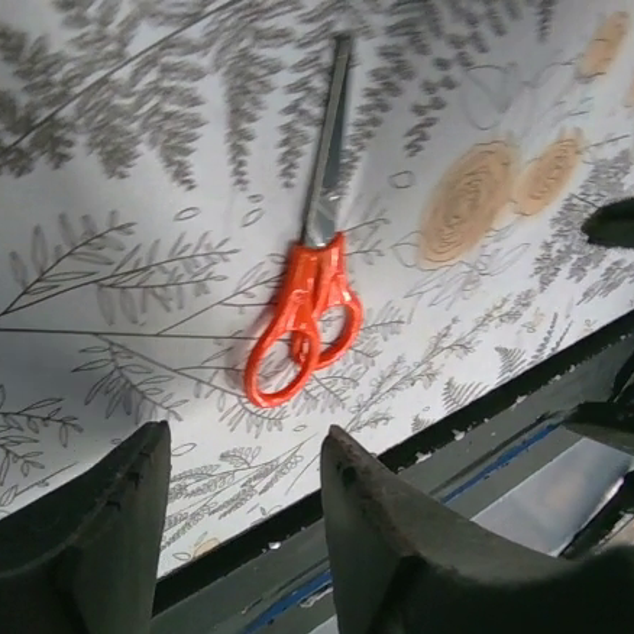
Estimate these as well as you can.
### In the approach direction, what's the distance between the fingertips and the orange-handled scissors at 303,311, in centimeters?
roughly 2.7 centimeters

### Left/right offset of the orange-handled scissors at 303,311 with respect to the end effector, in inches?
right by 0.6 inches

